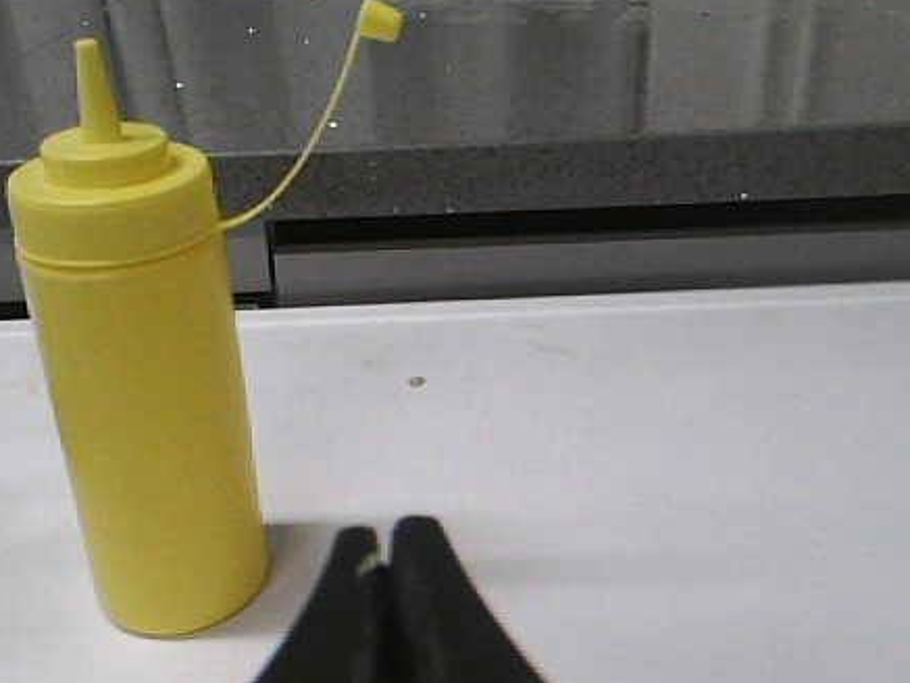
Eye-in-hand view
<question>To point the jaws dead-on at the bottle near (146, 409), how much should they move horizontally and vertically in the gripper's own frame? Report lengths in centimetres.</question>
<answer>Go 8.0 cm to the left and 6.8 cm down.</answer>
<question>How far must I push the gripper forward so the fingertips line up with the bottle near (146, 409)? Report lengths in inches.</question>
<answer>7.6 in.</answer>
